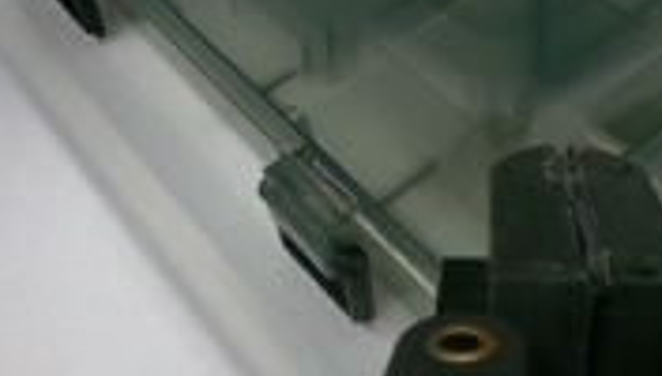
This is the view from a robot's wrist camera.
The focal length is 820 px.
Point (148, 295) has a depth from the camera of 18.7 centimetres.
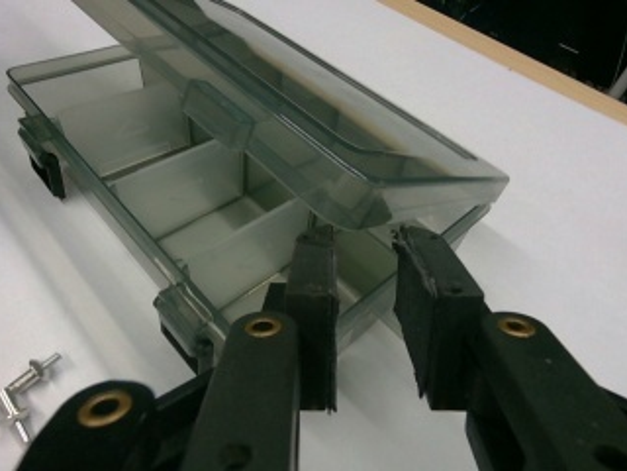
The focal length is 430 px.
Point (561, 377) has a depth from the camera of 5.6 centimetres.
